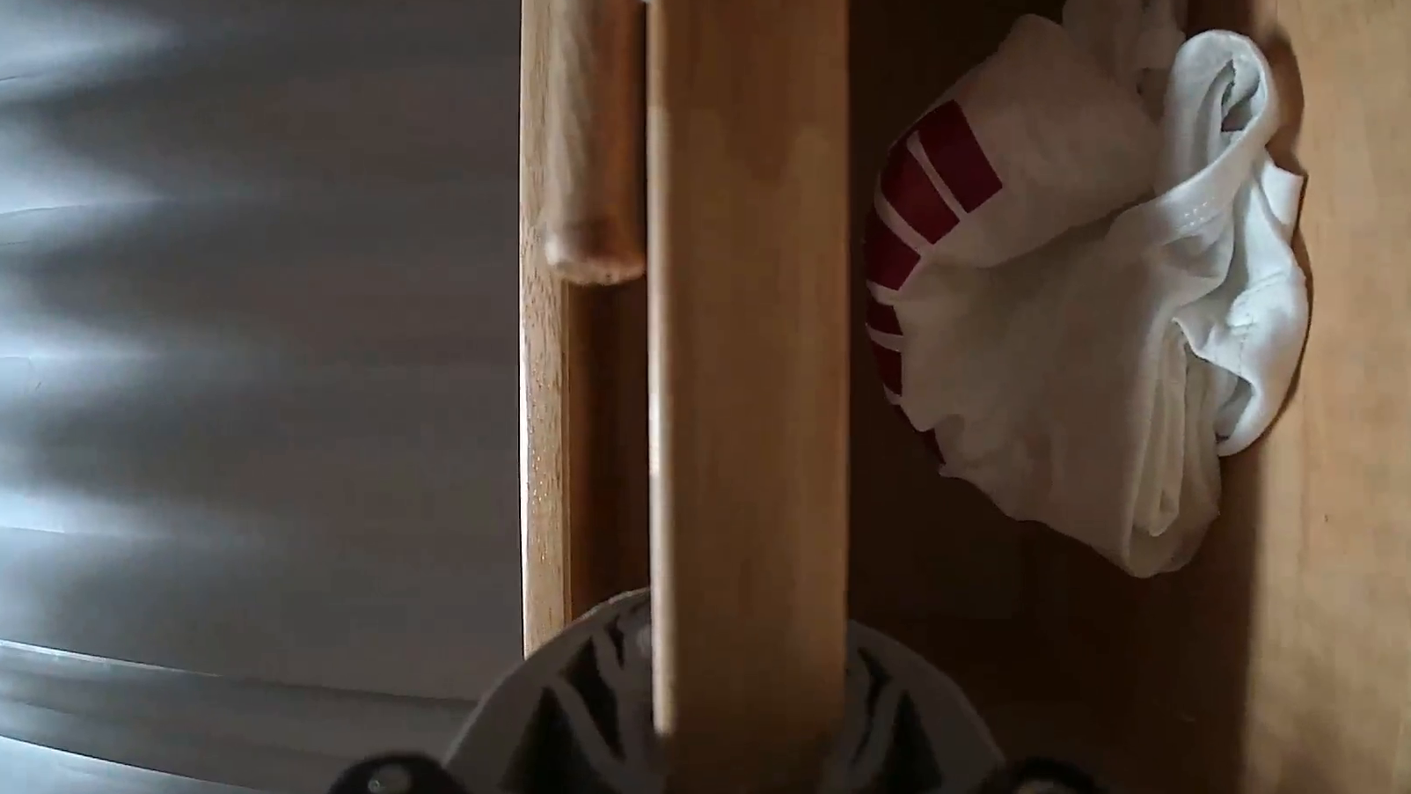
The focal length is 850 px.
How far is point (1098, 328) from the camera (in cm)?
25.6
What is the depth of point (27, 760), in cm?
114.4
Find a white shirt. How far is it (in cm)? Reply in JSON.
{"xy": [1094, 301], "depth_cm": 26.1}
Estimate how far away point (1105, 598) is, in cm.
35.3
